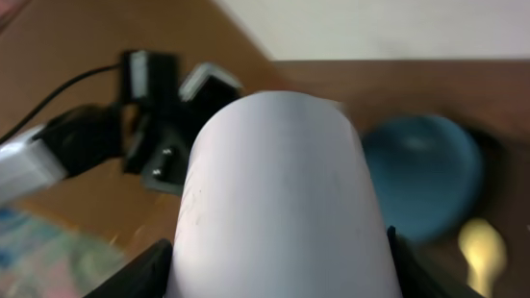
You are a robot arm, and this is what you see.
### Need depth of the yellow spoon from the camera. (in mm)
roughly 331 millimeters

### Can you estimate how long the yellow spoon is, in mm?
roughly 78 millimeters

